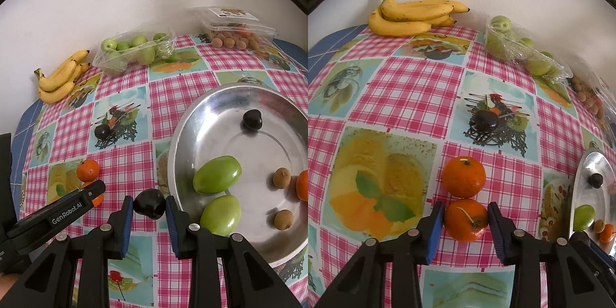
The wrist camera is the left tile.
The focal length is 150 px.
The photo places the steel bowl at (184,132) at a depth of 16 centimeters.
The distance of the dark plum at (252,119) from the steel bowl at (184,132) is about 10 centimeters.
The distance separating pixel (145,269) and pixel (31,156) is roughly 41 centimeters.
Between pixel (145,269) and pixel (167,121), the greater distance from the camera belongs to pixel (167,121).
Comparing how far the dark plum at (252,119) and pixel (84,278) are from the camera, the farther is the dark plum at (252,119).
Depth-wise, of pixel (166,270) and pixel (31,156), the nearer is pixel (166,270).
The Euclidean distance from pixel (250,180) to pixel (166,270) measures 15 centimeters.
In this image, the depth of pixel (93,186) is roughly 16 centimeters.
